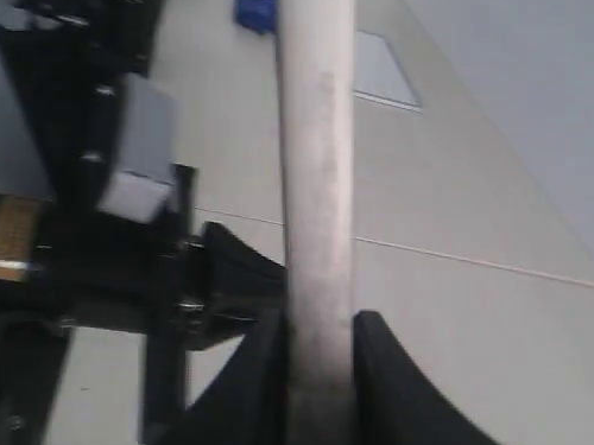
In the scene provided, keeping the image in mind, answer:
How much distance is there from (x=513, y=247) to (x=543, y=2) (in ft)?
1.747

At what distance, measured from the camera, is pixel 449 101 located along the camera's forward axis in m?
1.268

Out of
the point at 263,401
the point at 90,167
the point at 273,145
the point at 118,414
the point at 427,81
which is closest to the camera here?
the point at 263,401

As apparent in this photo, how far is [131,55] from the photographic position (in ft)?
3.180

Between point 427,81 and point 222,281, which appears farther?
point 427,81

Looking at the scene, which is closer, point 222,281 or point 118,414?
point 222,281

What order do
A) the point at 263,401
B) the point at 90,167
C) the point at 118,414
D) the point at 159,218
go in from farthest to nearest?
the point at 118,414 → the point at 159,218 → the point at 90,167 → the point at 263,401

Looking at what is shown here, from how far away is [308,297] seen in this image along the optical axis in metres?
0.089

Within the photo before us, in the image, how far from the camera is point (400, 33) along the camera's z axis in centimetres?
156.3

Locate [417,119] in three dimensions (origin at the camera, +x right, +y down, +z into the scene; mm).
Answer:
(239, -205, 1145)

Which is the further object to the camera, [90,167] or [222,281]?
[222,281]

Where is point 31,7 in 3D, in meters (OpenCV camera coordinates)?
(-0.441, -0.358, 0.981)

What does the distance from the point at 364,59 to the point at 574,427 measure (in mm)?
931

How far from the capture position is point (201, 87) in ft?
3.294

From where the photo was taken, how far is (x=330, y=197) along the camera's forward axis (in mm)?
84

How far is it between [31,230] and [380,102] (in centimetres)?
95.9

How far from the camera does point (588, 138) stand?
939 millimetres

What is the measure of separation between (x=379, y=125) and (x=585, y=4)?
0.402 metres

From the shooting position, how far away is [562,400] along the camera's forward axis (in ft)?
2.121

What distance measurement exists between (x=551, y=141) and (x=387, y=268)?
0.490 m

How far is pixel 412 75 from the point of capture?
1.333 m

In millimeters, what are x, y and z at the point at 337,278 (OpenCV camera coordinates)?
(6, 8, 88)

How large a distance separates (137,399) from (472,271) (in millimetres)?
473
